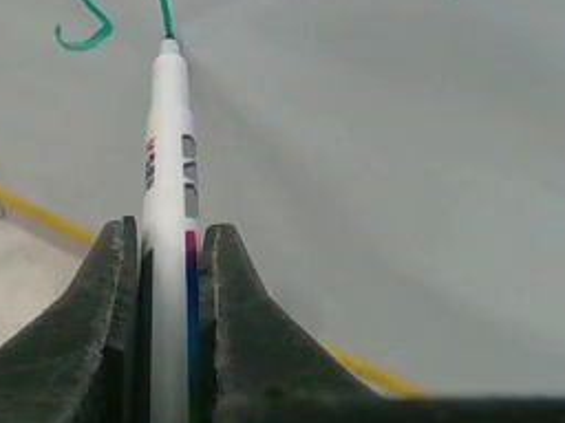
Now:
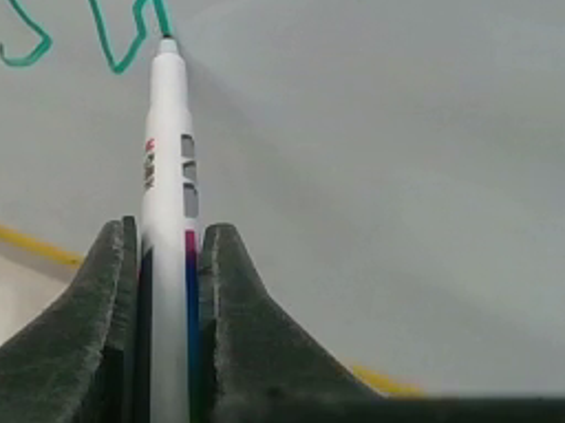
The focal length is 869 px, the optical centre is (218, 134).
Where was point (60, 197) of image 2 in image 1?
[109, 186]
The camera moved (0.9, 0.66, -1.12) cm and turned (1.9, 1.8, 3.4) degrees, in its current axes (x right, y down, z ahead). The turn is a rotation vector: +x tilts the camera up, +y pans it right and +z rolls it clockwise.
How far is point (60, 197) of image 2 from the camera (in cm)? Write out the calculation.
Same point in image 1: (109, 186)
Lens distortion: small
Corrected for the turn = (109, 186) rotated by (-1.9, -1.8, -3.4) degrees = (85, 223)
Shift in y = 223 - 197 = 26 px
Pixels from centre = 223 - 134 = 89 px
Depth = (focal length * move down - pixels from centre * move ahead) / shift = (869 * 0.66 - 89 * (-1.12)) / 26 = (573.54 - (-99.68)) / 26 = 673.22 / 26 = 25.9 cm
